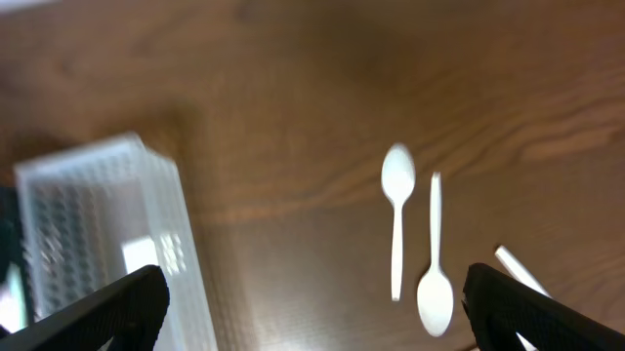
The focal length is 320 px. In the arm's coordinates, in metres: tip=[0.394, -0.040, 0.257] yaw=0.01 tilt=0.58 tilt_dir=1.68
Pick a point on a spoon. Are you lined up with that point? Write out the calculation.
Spoon: pixel (397, 166)
Where the gripper would land: (325, 239)
Error right in the image ~ 0.082 m
Error up in the image ~ 0.082 m
Image right, in the arm's axes = (cos(yaw), sin(yaw)) = (cos(0.01), sin(0.01)) = (1.000, 0.010)
Image up, in the arm's axes = (-sin(yaw), cos(yaw)) = (-0.010, 1.000)
Move = error right * image right + error up * image up = 0.082 * (1.000, 0.010) + 0.082 * (-0.010, 1.000) = (0.081, 0.083) m
Target = tip + move = (0.394, -0.040) + (0.081, 0.083) = (0.475, 0.043) m
Length of the move = sqrt(0.081**2 + 0.083**2) = 0.116 m
Lined up (within 0.02 m)? 0.116 >= 0.02, so no
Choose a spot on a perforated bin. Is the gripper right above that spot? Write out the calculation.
Perforated bin: pixel (103, 209)
Where the gripper would land: (325, 239)
Error right in the image ~ -0.264 m
Error up in the image ~ 0.033 m
Image right, in the arm's axes = (cos(yaw), sin(yaw)) = (cos(0.01), sin(0.01)) = (1.000, 0.010)
Image up, in the arm's axes = (-sin(yaw), cos(yaw)) = (-0.010, 1.000)
Move = error right * image right + error up * image up = -0.264 * (1.000, 0.010) + 0.033 * (-0.010, 1.000) = (-0.264, 0.030) m
Target = tip + move = (0.394, -0.040) + (-0.264, 0.030) = (0.130, -0.010) m
Length of the move = sqrt((-0.264)**2 + 0.030**2) = 0.266 m
Lined up (within 0.02 m)? 0.266 >= 0.02, so no
